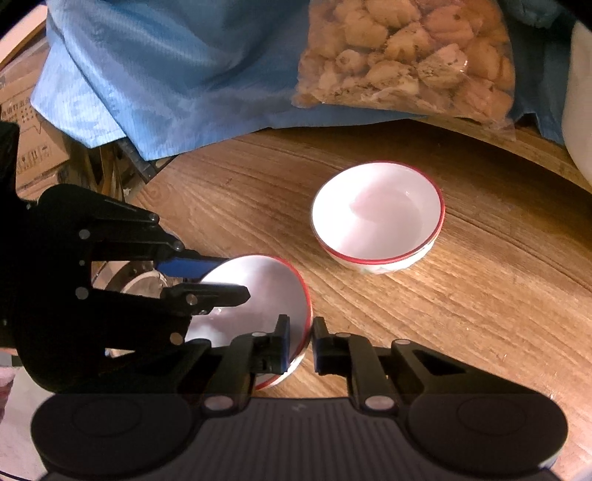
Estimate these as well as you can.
does the steel plate at x=137, y=281 sit further than 10 centimeters away from the lens
Options: Yes | No
-> Yes
For this image, is the blue cloth at x=167, y=67 less than 48 centimeters away from the camera?
Options: No | Yes
-> Yes
how far away is the point at x=241, y=377 from the camera in this shot
Options: 24.4 centimeters | 12.8 centimeters | 6.8 centimeters
-> 6.8 centimeters
So how far away from us is the point at x=117, y=278 in this picture?
Options: 34.1 centimeters | 12.3 centimeters | 17.3 centimeters | 24.3 centimeters
-> 24.3 centimeters
Checking: how far is the point at x=463, y=262 from my camera right now?
Options: 8.6 centimeters | 58.7 centimeters | 31.0 centimeters | 16.4 centimeters
-> 16.4 centimeters
